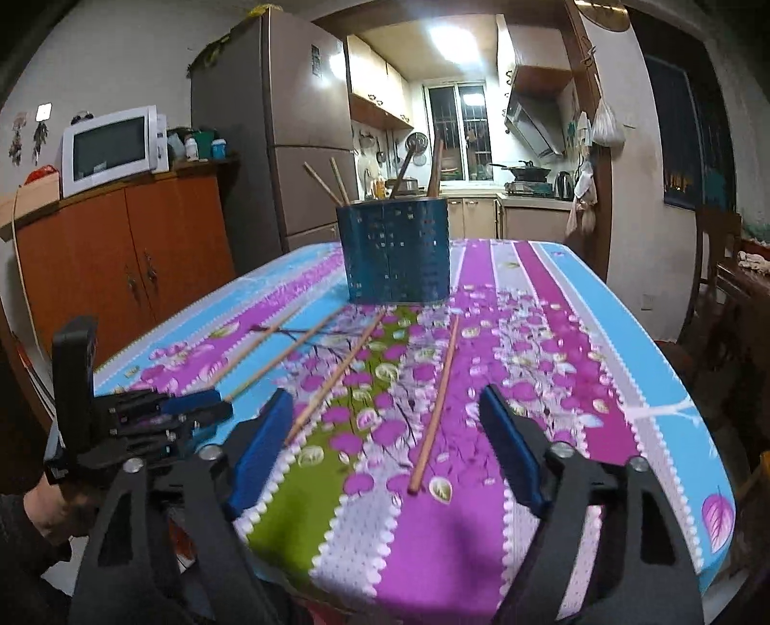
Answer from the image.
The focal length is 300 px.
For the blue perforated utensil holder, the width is fourteen centimetres.
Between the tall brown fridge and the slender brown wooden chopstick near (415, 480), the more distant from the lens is the tall brown fridge.
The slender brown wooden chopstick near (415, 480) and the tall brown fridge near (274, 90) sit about one hundred twenty-one centimetres from each other.
